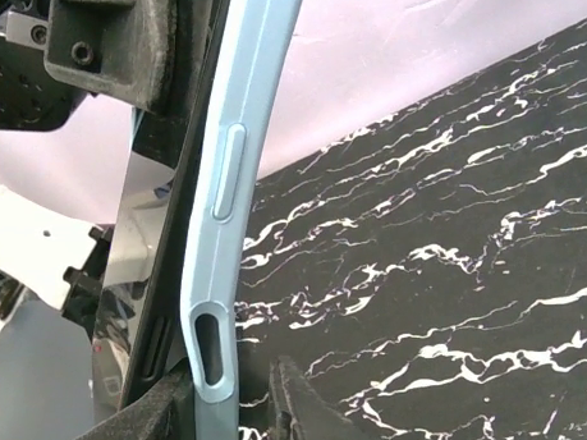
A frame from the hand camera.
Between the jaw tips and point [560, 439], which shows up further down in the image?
point [560, 439]
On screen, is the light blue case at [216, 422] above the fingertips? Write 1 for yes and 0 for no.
0
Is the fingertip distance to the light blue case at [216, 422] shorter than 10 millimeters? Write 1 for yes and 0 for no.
0
